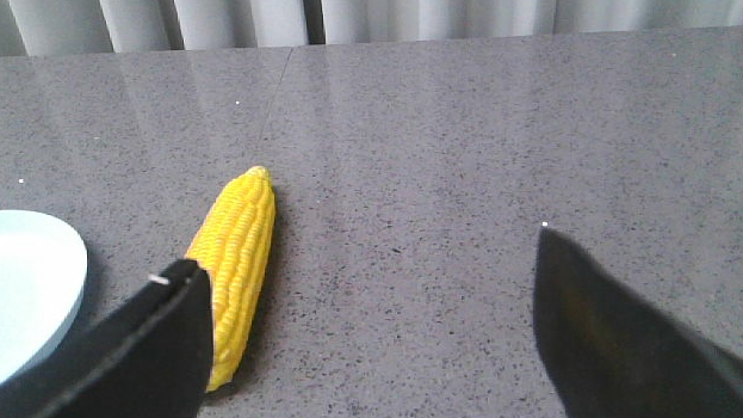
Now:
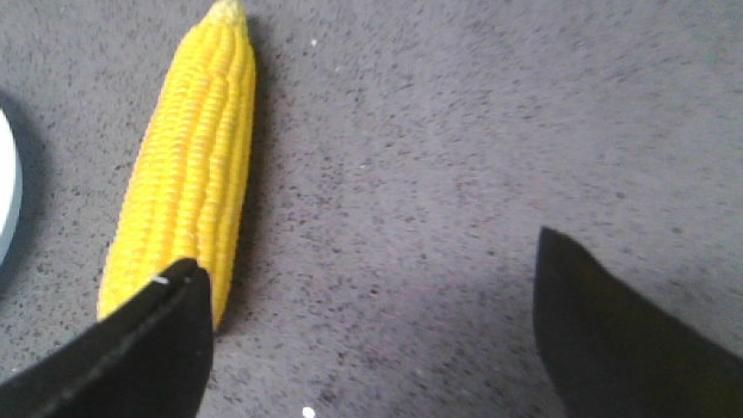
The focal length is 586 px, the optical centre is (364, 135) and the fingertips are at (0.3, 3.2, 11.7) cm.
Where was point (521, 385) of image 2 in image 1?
out of view
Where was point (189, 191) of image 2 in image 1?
[225, 265]
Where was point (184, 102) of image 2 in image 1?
[225, 215]
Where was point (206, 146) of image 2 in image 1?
[240, 241]
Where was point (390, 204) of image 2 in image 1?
[373, 302]
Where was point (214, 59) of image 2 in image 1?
[248, 193]
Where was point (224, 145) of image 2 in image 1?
[252, 243]
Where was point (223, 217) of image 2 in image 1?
[247, 288]
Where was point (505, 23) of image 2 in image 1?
[459, 189]
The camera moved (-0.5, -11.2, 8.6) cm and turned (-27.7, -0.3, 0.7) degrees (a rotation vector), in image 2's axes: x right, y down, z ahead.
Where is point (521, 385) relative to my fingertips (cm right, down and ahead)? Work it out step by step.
In image 1: out of view, so can't triangulate
Depth by eye ~ 24.1 cm
Right of the camera = (x - centre x) * depth / focal length = (521 - 364) * 24.1 / 586 = 6.5 cm
Down from the camera = (y - centre y) * depth / focal length = (385 - 135) * 24.1 / 586 = 10.3 cm
From the fingertips = (right, down, depth) - fingertips = (6.5, 10.3, 24.1) - (0.3, 3.2, 11.7) = (6.2, 7.1, 12.4) cm
Between the fingers? no
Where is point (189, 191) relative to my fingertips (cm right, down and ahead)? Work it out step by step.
In image 1: (225, 265)
Lens distortion: small
Without the rotation = (225, 265) rotated by (27.7, 0.3, -0.7) degrees = (227, -22)
Shift in y = -22 - 191 = -213 px
Pixels from centre = -22 - 135 = -157 px
Depth = (focal length * move down - pixels from centre * move ahead) / shift = (586 * (-11.2) - (-157) * 8.6) / (-213) = (-6563.2 - (-1350.2)) / (-213) = -5213 / (-213) = 24.5 cm
Right of the camera = (x - centre x) * depth / focal length = (189 - 364) * 24.5 / 586 = -7.3 cm
Down from the camera = (y - centre y) * depth / focal length = (191 - 135) * 24.5 / 586 = 2.3 cm
From the fingertips = (right, down, depth) - fingertips = (-7.3, 2.3, 24.5) - (0.3, 3.2, 11.7) = (-7.6, -0.9, 12.8) cm
Between the fingers? no
